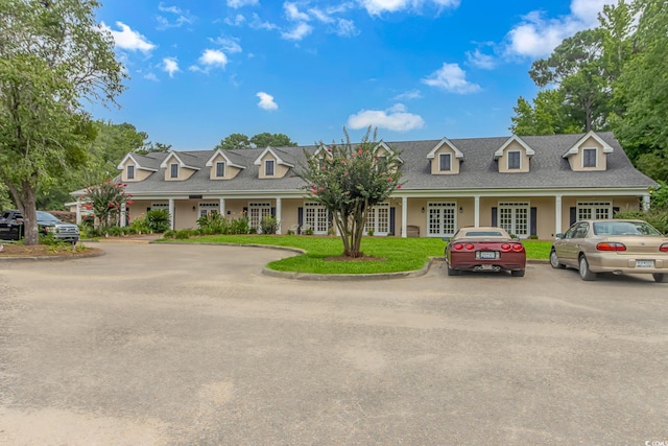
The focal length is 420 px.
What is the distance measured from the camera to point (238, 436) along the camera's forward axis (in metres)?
2.93

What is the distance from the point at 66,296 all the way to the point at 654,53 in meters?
28.4

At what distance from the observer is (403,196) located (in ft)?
85.1

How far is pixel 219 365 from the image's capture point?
433 centimetres

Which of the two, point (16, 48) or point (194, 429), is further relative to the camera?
point (16, 48)

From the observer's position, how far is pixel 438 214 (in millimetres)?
27438

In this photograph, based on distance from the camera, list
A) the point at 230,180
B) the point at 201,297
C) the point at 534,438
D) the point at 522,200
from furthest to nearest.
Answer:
1. the point at 230,180
2. the point at 522,200
3. the point at 201,297
4. the point at 534,438

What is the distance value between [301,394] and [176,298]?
5.07 metres

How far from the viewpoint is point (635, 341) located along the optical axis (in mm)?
5141

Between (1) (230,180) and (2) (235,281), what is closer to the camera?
(2) (235,281)

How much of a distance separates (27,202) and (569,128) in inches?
1697

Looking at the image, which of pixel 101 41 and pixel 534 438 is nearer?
pixel 534 438

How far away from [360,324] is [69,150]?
17.3m

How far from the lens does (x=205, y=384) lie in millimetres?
3824

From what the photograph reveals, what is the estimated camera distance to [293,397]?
3.55m

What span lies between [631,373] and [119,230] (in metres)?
28.1

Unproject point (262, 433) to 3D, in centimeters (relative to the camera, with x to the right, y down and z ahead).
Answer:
(-50, 149, 296)

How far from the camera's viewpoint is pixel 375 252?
15922mm

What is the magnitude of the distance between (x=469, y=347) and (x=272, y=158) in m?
27.7

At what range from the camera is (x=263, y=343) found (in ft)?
16.7

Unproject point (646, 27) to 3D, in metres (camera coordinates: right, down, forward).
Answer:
(17.75, -11.08, 23.83)

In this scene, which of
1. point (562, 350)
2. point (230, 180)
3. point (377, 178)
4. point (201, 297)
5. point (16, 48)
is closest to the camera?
point (562, 350)

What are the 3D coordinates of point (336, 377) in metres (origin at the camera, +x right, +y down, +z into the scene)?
(0.02, 1.47, 3.99)
